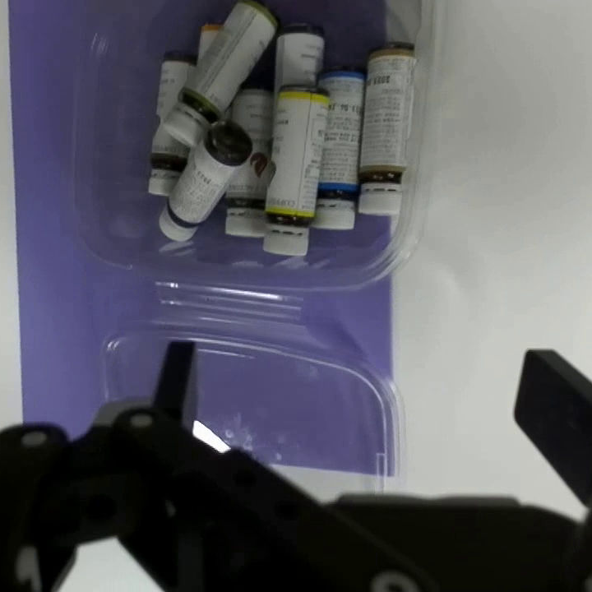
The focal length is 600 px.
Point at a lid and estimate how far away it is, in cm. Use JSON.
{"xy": [183, 122], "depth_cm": 30.1}
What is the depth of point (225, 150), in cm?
29.2
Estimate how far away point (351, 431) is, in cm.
32.3
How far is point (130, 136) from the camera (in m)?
0.377
